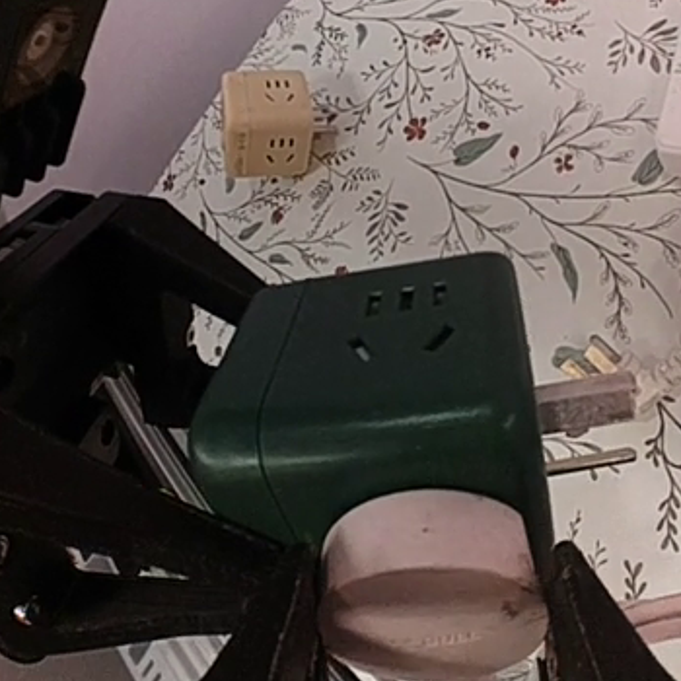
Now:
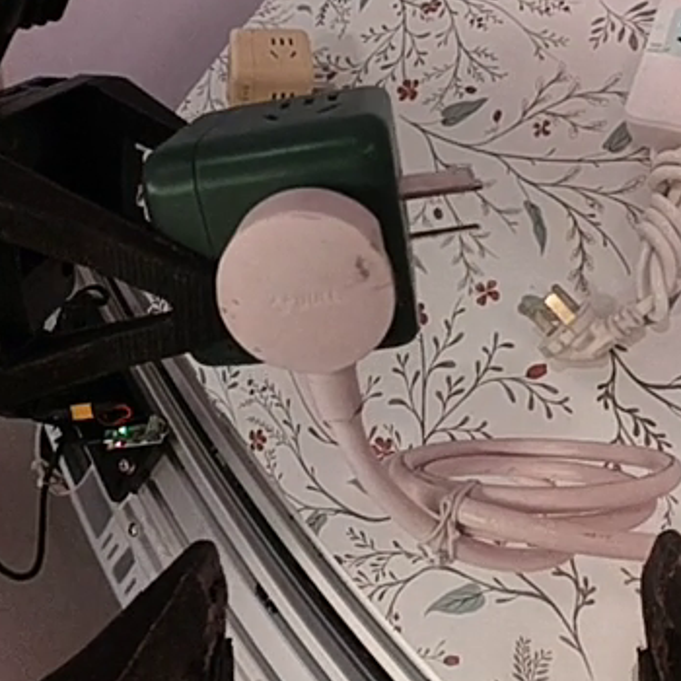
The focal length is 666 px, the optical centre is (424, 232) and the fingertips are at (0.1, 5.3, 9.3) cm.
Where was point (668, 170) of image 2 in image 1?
out of view
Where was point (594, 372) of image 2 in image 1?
[640, 427]
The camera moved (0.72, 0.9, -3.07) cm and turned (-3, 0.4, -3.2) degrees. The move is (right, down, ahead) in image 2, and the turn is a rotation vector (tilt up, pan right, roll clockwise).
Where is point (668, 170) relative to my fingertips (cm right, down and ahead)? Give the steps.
Match in image 1: out of view, so can't triangulate
Depth: about 30.6 cm
Right of the camera: about 11.8 cm
Down from the camera: about -3.0 cm
Offset = (right, down, depth) - fingertips = (11.8, -3.0, 30.6) - (0.1, 5.3, 9.3) = (11.7, -8.3, 21.3) cm
Would the fingertips close on that exact spot? no
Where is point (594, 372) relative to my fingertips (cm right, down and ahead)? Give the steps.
Match in image 1: (640, 427)
Lens distortion: too large to triangulate
Depth: about 31.4 cm
Right of the camera: about 8.3 cm
Down from the camera: about 6.9 cm
Offset = (right, down, depth) - fingertips = (8.3, 6.9, 31.4) - (0.1, 5.3, 9.3) = (8.2, 1.6, 22.1) cm
Would the fingertips close on that exact spot? no
